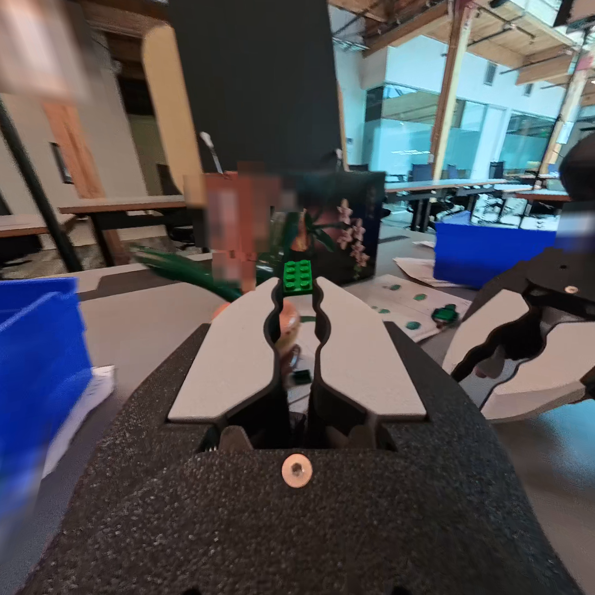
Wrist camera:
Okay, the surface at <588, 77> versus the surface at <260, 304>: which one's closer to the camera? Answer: the surface at <260, 304>
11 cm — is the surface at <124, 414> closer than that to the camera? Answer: yep
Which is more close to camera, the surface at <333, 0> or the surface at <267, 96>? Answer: the surface at <267, 96>
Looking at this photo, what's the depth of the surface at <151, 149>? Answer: around 466 cm
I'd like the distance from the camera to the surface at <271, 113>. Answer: around 42 cm
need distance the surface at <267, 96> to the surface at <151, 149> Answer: around 557 cm
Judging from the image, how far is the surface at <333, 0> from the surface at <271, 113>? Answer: around 519 cm
